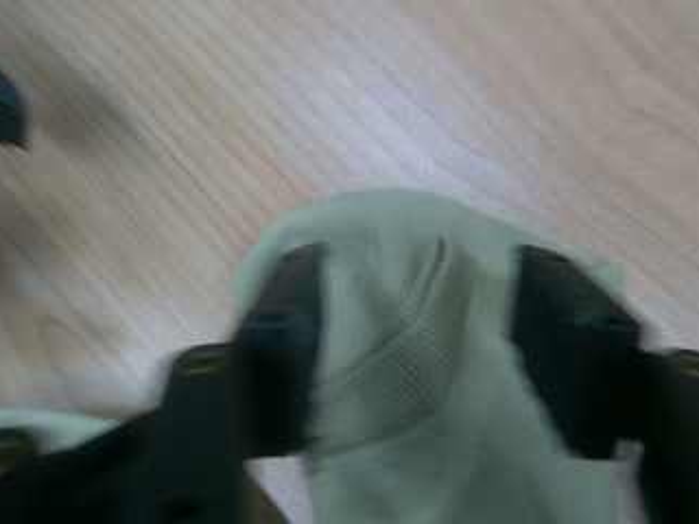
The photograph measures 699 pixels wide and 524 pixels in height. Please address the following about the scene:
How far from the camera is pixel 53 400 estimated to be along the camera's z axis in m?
0.134

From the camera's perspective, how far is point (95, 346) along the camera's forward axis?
137 mm

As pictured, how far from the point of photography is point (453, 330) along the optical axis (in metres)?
0.113

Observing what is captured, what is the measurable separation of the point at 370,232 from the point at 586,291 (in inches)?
2.40

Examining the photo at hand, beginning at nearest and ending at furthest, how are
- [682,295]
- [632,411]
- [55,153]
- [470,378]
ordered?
[632,411]
[470,378]
[682,295]
[55,153]

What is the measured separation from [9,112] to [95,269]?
4.7 cm

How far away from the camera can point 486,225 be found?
0.140 m

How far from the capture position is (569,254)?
137 mm

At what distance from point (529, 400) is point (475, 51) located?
114mm

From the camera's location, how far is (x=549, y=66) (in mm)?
153

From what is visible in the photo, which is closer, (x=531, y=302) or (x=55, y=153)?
(x=531, y=302)

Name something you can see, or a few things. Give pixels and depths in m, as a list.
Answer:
- crumpled sock (403, 232): 0.126 m

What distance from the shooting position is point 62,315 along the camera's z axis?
5.51 inches

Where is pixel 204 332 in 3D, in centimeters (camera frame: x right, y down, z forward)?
(-4.1, 2.0, 13.6)

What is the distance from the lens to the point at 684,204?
139 millimetres

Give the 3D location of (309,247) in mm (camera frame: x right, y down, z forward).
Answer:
(-9, -3, 103)

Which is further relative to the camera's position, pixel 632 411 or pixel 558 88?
pixel 558 88

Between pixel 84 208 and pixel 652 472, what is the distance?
15.6 centimetres
